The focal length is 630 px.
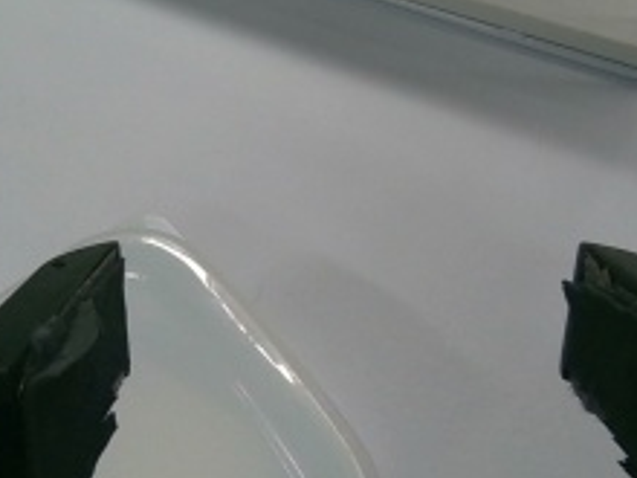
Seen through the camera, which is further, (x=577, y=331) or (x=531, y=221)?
(x=531, y=221)

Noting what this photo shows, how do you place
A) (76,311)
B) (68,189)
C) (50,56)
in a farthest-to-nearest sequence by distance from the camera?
(50,56) → (68,189) → (76,311)

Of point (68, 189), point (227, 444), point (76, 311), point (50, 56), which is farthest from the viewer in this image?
point (50, 56)

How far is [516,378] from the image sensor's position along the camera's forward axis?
19.6 cm

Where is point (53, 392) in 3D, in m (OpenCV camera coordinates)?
(-0.030, 0.018, 0.071)

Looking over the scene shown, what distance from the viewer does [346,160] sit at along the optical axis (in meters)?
0.248

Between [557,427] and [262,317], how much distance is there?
0.326ft

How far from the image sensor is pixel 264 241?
0.234 m

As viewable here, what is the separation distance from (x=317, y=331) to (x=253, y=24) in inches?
6.29

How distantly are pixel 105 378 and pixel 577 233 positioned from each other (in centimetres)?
17.8

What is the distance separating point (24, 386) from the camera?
6.5cm

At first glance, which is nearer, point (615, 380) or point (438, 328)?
point (615, 380)

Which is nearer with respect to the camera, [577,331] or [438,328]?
[577,331]

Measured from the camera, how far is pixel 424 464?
7.35 inches

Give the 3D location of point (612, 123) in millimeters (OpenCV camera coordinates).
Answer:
(109, -43, 239)

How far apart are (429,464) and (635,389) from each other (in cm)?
11.5

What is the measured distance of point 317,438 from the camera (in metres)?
0.195

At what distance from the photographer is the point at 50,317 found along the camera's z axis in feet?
0.243

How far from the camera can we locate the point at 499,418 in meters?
0.190

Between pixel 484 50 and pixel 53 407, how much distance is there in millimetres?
241

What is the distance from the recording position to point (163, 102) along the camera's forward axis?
279mm

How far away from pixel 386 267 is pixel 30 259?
0.461ft

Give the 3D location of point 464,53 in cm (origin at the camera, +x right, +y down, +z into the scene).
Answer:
(6.1, -7.8, 26.8)
